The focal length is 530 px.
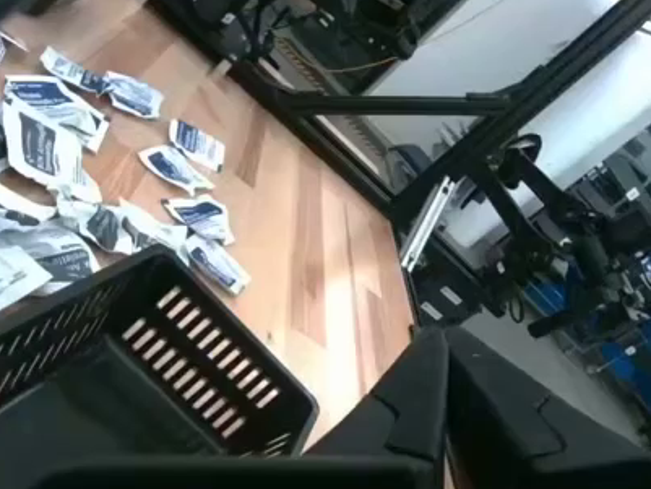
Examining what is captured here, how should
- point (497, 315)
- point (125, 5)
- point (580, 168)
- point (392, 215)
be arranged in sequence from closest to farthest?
point (125, 5)
point (392, 215)
point (497, 315)
point (580, 168)

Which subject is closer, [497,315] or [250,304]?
[250,304]

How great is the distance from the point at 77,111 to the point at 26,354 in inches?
8.64

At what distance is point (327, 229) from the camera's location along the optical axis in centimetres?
57.4

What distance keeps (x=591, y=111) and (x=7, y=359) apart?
3.94 meters

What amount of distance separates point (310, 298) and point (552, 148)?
361.4cm

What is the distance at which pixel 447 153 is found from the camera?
72.2 cm

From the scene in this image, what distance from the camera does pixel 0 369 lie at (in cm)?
19.2

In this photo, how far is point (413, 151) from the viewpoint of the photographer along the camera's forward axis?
296.3 centimetres

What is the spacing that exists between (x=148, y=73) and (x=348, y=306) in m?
0.28

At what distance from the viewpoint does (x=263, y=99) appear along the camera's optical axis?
2.234ft

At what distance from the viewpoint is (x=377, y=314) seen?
0.53 m

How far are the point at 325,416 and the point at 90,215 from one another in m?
0.19

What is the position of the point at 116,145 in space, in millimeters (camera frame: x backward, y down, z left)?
(-389, -68, 143)

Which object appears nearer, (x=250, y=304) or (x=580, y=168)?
(x=250, y=304)

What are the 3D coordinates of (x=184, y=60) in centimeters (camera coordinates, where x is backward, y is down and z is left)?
(-59.0, -19.5, 14.7)

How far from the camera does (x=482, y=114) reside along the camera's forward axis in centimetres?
68.6

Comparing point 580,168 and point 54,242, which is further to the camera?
point 580,168

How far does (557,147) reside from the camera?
3.58 metres

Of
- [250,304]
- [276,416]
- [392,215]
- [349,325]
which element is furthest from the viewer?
[392,215]

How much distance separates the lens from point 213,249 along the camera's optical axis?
1.261 ft

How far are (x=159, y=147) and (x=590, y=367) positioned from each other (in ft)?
16.19

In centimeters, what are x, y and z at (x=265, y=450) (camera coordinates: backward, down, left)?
(-24.9, 9.7, 2.7)
